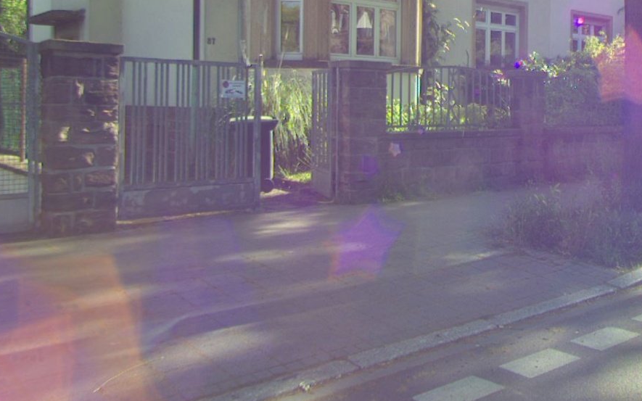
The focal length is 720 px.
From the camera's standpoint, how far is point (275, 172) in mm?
11719

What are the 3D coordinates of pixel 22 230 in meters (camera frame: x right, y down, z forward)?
(-2.81, 0.24, 7.62)

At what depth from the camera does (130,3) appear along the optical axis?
1638 centimetres

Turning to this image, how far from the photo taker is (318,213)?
8429mm

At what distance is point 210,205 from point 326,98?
2.25 meters

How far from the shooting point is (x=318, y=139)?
10.2 meters

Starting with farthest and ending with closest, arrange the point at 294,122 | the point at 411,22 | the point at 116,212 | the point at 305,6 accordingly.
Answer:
the point at 411,22 → the point at 305,6 → the point at 294,122 → the point at 116,212

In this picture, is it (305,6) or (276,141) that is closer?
(276,141)

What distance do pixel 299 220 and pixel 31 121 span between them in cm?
277

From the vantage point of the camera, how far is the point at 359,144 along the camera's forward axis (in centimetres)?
936

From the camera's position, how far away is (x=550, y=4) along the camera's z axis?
18.6 meters

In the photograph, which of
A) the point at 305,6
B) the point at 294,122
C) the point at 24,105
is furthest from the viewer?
the point at 305,6

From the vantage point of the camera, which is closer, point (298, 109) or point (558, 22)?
point (298, 109)

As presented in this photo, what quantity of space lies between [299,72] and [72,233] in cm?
674

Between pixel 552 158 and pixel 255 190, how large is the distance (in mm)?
5321

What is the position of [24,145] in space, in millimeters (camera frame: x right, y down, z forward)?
(-3374, -654, 9062)

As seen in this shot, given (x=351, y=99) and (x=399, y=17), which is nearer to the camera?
(x=351, y=99)

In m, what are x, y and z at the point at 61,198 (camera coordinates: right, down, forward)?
(-2.43, -0.05, 7.48)

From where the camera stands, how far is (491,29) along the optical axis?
20356 millimetres

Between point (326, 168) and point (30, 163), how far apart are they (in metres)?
3.65

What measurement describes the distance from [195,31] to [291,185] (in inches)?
160

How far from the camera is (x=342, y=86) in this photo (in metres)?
9.33

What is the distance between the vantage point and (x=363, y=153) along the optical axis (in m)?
9.41
